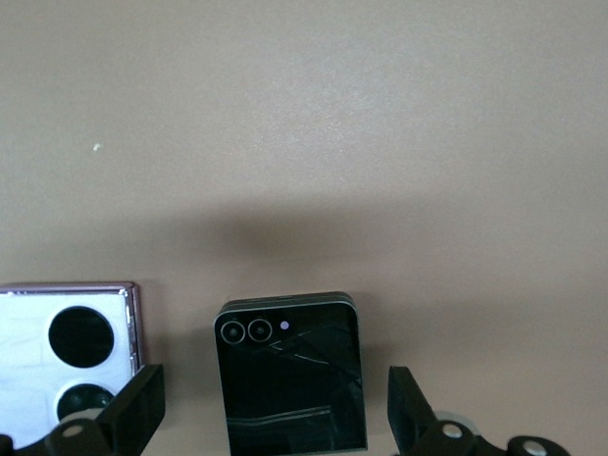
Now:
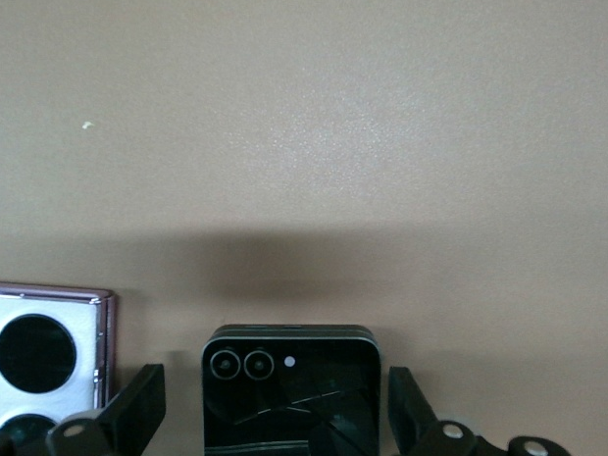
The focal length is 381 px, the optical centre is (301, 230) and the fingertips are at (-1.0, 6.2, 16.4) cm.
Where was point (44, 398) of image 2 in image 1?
[92, 371]
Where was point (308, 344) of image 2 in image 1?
[298, 310]
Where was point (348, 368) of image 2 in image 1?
[333, 326]
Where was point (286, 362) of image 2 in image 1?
[281, 326]
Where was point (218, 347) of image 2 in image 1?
[225, 319]
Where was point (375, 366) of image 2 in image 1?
[354, 324]
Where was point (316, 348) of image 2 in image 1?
[305, 313]
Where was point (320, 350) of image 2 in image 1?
[308, 314]
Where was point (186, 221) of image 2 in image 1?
[190, 218]
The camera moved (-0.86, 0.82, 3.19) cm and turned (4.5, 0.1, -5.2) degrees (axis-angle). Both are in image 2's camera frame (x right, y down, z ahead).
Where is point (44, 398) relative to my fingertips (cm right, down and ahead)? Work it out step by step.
Match in image 1: (92, 371)
Lens distortion: small
Without the rotation = (92, 371) rotated by (-4.5, -0.1, 5.2) degrees = (71, 386)
Disparity in x = 71 - 44 = 27 px
Pixels from centre = 71 - 301 = -230 px
Depth = (focal length * move right - pixels from centre * move ahead) / disparity = (381 * (-0.86) - (-230) * 3.19) / 27 = (-327.66 - (-733.7)) / 27 = 406.04 / 27 = 15.0 cm
Right of the camera = (x - centre x) * depth / focal length = (44 - 301) * 15.0 / 381 = -10.1 cm
Down from the camera = (y - centre y) * depth / focal length = (398 - 230) * 15.0 / 381 = 6.6 cm
Offset = (right, down, depth) - fingertips = (-10.1, 6.6, 15.0) - (-1.0, 6.2, 16.4) = (-9.1, 0.4, -1.4) cm
If I closed now, would that point be between the fingertips? no
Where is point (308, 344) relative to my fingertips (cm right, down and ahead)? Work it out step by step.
Match in image 1: (298, 310)
Lens distortion: small
Without the rotation = (298, 310) rotated by (-4.5, -0.1, 5.2) degrees = (289, 341)
Disparity in x = 289 - 308 = -19 px
Pixels from centre = 289 - 301 = -12 px
Depth = (focal length * move right - pixels from centre * move ahead) / disparity = (381 * (-0.86) - (-12) * 3.19) / (-19) = (-327.66 - (-38.28)) / (-19) = -289.38 / (-19) = 15.2 cm
Right of the camera = (x - centre x) * depth / focal length = (308 - 301) * 15.2 / 381 = 0.3 cm
Down from the camera = (y - centre y) * depth / focal length = (344 - 230) * 15.2 / 381 = 4.5 cm
Offset = (right, down, depth) - fingertips = (0.3, 4.5, 15.2) - (-1.0, 6.2, 16.4) = (1.3, -1.7, -1.2) cm
If I closed now, would that point be between the fingertips? maybe
